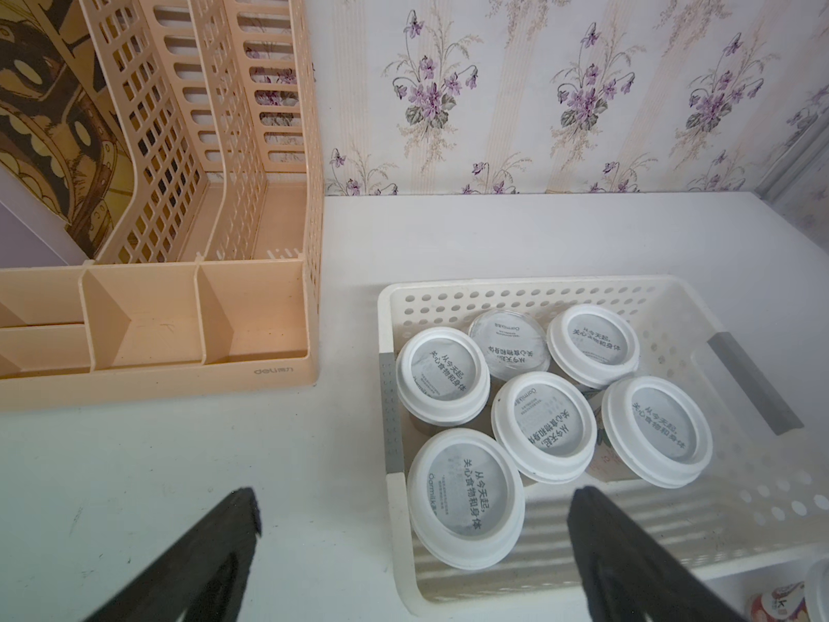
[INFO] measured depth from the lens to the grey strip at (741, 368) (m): 0.278
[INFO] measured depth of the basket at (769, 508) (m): 0.259
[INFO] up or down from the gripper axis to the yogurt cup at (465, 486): down
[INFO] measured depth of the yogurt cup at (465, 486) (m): 0.216
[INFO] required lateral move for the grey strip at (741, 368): right
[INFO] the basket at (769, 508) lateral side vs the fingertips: right
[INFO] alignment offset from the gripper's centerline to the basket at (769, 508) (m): 0.263 right, 0.155 down
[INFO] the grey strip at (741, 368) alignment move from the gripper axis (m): 0.261 right, 0.079 down
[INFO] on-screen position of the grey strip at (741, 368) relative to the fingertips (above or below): above
